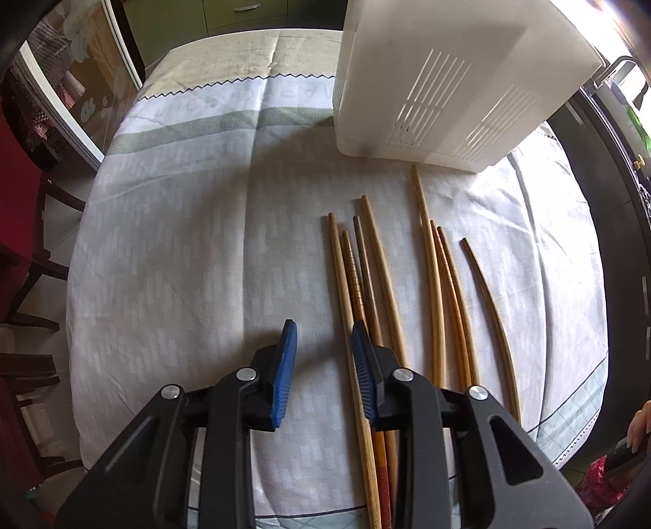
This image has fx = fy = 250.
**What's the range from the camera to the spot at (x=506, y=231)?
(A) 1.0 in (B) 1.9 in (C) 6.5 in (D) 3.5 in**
(C)

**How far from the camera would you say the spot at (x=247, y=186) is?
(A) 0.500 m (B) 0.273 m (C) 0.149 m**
(C)

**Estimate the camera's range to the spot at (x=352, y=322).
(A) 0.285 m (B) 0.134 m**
(B)

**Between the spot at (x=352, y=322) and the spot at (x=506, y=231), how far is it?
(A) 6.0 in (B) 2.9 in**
(A)

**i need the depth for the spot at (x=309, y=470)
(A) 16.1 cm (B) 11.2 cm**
(B)

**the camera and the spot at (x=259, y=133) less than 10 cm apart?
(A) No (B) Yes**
(A)

